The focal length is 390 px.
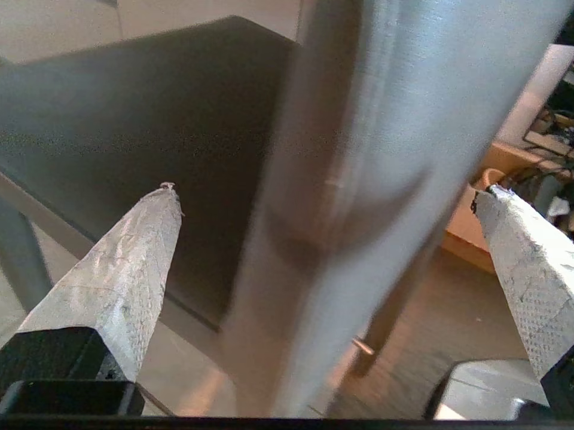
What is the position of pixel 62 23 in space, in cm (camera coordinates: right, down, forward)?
(-59.3, -50.6, 103.3)

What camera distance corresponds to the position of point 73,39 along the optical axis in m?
1.040

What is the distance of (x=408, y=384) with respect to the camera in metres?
0.796

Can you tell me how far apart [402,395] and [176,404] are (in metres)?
0.452

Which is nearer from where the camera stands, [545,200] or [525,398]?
[525,398]

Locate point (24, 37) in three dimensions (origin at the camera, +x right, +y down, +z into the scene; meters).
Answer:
(-0.774, -0.524, 1.156)

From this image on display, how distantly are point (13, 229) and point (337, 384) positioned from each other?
2.084 ft

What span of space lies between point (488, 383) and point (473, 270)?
0.469 m

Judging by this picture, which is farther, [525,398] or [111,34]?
[111,34]

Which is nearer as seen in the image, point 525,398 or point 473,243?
point 525,398

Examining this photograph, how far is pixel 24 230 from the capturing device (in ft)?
1.428

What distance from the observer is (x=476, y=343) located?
0.815m

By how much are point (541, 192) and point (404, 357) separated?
18.86 inches

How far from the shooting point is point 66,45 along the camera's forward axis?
1.070m

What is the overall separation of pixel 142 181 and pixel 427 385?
732 mm

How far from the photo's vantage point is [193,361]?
2.537 ft

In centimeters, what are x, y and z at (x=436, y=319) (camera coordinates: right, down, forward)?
(33.6, 23.5, 85.8)

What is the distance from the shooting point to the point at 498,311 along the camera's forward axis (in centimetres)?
85.6

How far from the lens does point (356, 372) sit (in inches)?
31.76

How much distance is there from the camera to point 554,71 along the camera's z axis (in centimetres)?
93.9

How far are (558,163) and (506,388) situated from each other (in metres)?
0.616
